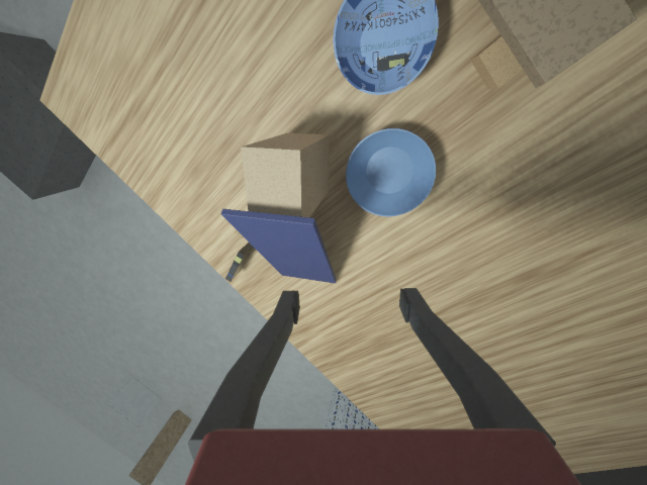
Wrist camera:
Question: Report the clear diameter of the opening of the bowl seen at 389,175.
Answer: Around 9.1 cm

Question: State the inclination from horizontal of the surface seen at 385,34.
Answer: Around 0 deg

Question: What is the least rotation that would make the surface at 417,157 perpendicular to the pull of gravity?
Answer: Around 45 deg

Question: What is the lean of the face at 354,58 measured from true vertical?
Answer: Around 37 deg

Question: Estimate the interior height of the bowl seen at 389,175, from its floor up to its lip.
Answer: Around 2.2 cm

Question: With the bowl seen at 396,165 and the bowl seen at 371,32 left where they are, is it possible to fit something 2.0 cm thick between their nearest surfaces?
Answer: Yep

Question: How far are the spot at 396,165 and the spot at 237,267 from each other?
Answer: Around 25.2 cm

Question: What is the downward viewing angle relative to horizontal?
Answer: Around 60 deg

